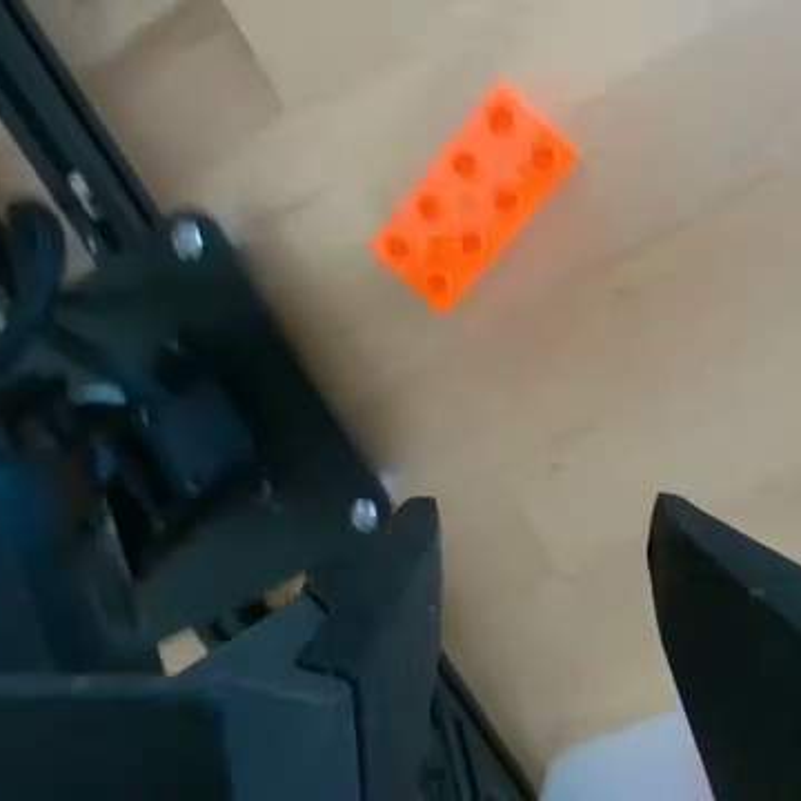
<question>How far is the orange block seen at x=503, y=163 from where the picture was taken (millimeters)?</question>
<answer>About 216 millimeters from the camera.</answer>
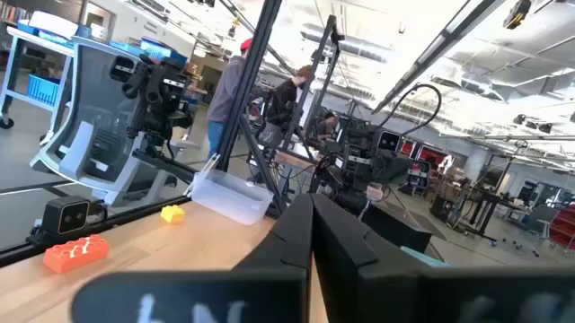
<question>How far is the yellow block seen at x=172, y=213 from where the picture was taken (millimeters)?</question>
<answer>About 582 millimeters from the camera.</answer>
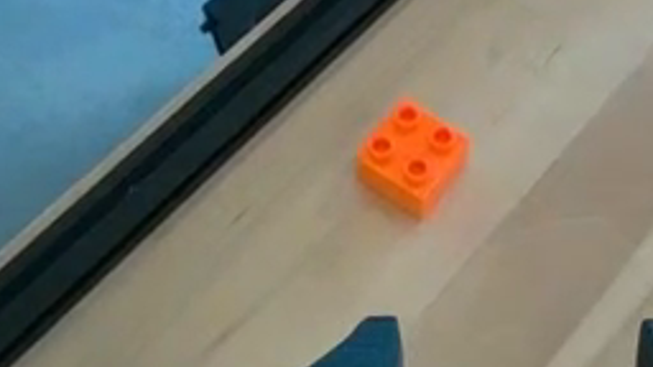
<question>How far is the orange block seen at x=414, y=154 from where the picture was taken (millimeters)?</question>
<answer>About 314 millimeters from the camera.</answer>
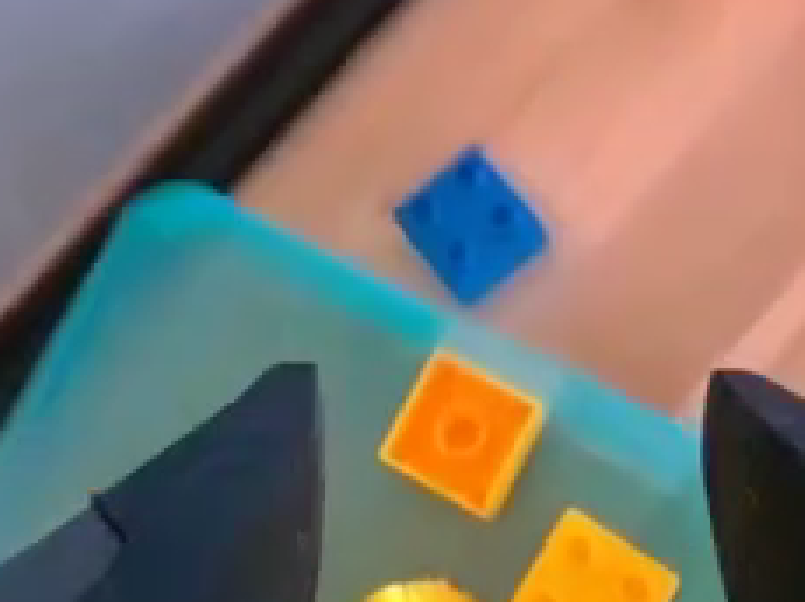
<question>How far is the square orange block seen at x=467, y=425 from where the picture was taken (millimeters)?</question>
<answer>About 295 millimeters from the camera.</answer>
